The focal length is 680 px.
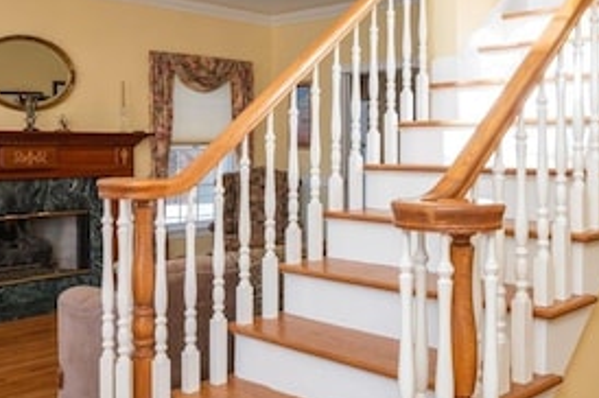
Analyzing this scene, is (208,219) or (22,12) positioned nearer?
(22,12)

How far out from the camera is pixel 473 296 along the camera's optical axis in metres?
1.55

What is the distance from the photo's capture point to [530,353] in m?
2.01

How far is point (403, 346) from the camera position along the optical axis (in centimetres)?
160

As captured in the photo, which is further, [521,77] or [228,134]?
[228,134]

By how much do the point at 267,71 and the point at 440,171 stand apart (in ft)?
17.3

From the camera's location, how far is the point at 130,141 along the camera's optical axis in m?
6.51

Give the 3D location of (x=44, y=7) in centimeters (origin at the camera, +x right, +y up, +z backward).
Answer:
(-214, 167, -620)

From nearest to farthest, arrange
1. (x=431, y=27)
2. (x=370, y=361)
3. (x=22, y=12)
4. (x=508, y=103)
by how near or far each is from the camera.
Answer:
(x=508, y=103)
(x=370, y=361)
(x=431, y=27)
(x=22, y=12)

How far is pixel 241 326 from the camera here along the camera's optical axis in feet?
8.95

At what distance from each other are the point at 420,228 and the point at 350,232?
1446 mm

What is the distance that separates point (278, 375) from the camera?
2566 millimetres

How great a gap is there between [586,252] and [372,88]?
1509 mm

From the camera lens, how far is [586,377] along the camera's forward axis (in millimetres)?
2196

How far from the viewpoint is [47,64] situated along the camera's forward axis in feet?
20.5

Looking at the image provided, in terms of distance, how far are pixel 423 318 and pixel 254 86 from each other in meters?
6.34

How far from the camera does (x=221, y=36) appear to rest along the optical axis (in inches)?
292

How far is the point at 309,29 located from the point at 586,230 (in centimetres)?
565

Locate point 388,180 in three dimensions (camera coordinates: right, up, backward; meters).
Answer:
(0.42, 0.09, -3.11)

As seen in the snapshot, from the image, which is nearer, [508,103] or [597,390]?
[508,103]

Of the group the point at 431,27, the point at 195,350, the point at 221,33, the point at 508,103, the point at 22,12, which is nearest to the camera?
the point at 508,103

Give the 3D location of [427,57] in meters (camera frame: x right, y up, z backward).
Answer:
(0.66, 0.73, -3.40)

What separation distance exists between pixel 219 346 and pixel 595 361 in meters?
1.37
